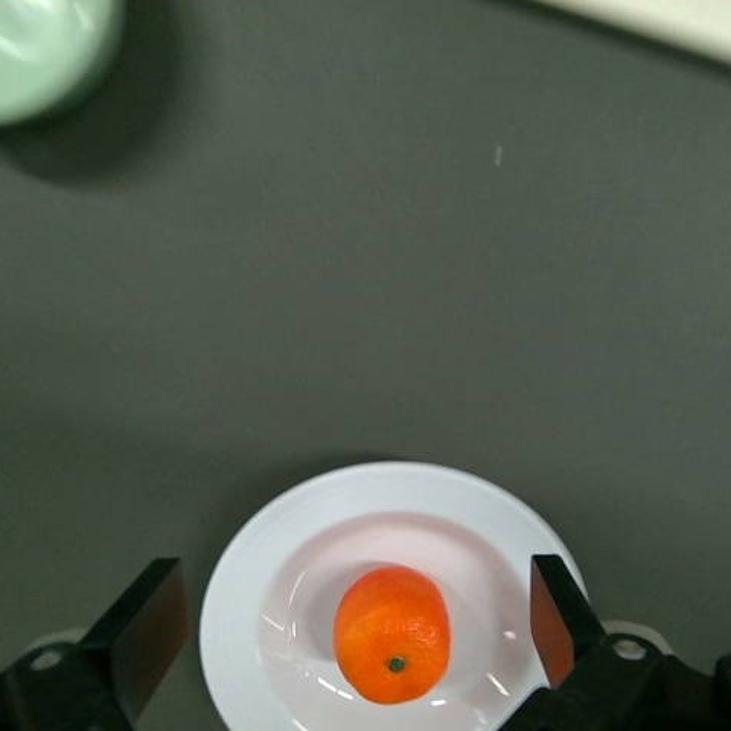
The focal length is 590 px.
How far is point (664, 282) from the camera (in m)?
0.333
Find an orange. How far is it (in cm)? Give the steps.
Pixel: (393, 635)
Edges: (334, 635), (450, 635)
Apparent span = 450 - 334 = 116 px
Real span ~ 6.3 cm
Distance from the camera = focal length * real span / apparent span = 590 * 6.3 / 116 = 32.0 cm
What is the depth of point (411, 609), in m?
0.318
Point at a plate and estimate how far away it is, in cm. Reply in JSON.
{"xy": [250, 587], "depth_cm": 33.1}
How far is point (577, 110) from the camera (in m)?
0.316
